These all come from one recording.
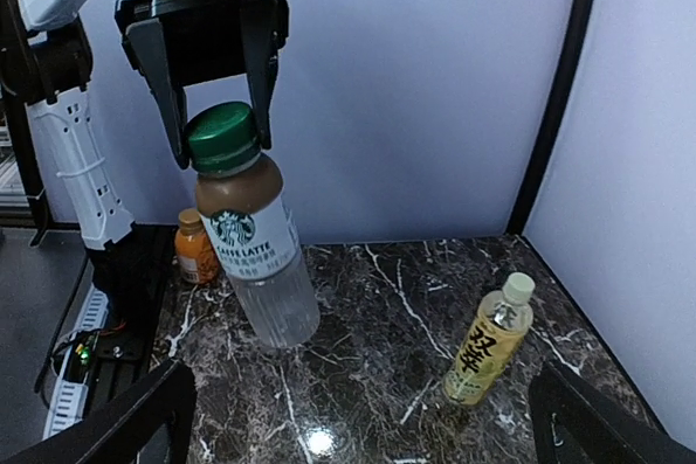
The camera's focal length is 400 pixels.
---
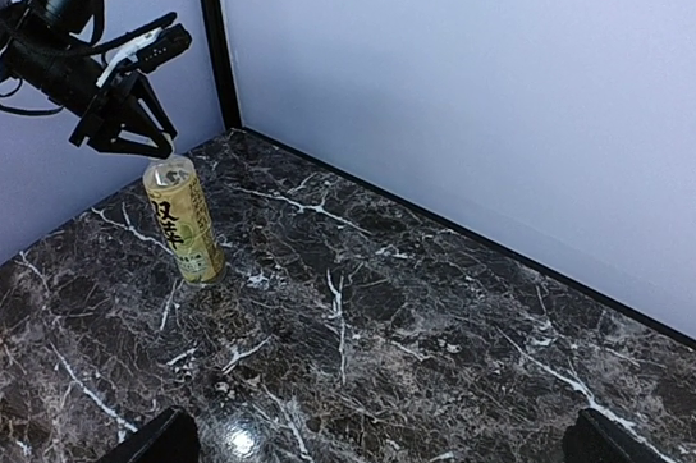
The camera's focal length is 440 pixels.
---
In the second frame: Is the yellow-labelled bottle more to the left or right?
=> left
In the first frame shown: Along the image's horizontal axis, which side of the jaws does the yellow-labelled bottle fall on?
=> right
